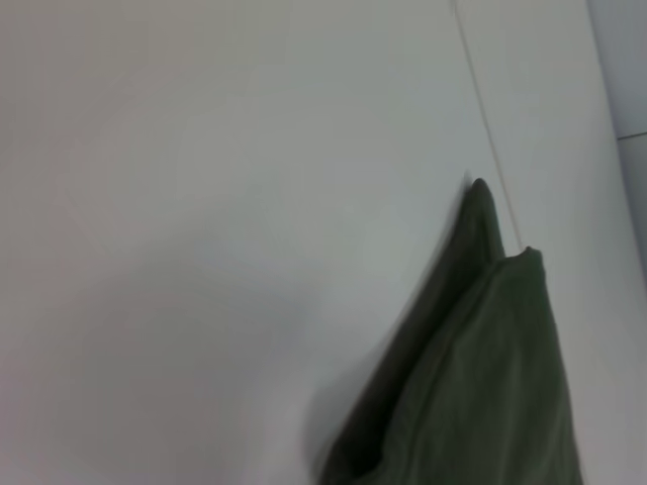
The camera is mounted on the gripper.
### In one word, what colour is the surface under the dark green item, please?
White

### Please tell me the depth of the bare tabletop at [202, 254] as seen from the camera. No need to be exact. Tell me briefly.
158 mm or so.

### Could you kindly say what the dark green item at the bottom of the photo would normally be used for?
It looks like a piece of cloth, which is normally used for things like wiping, covering or wearing.

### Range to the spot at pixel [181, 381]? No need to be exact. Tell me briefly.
I'd say 146 mm.

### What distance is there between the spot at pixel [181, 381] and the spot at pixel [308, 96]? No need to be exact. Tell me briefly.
Close to 112 mm.

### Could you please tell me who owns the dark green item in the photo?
Sorry, I can't tell.

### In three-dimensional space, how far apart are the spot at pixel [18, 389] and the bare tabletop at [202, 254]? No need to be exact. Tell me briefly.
Straight line: 57 mm.

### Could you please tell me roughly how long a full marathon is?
A full marathon is about 42.2 kilometres long.

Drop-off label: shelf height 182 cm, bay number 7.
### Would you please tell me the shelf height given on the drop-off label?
The shelf height on the label is 182 cm.

